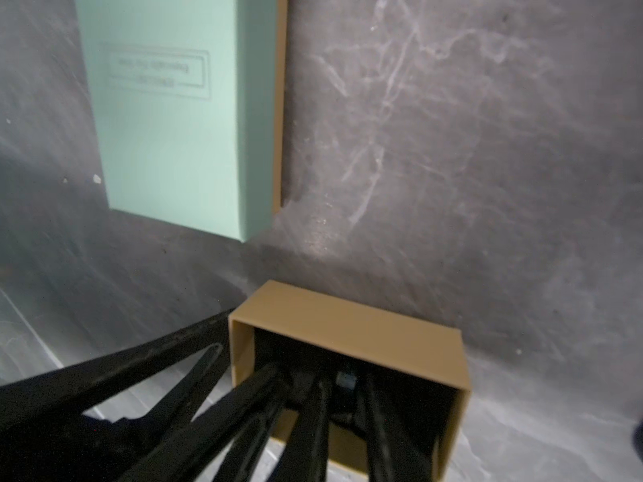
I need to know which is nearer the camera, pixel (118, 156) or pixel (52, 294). Looks like pixel (118, 156).
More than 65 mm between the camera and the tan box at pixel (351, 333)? Yes.
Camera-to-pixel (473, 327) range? Roughly 93 mm.
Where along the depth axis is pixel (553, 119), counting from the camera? About 68 mm.
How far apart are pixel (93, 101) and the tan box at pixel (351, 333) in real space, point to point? It's about 101 mm.
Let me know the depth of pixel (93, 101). Looks like 82 mm.
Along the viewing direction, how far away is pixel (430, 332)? Its depth is about 93 mm.
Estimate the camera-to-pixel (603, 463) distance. Close to 91 mm.
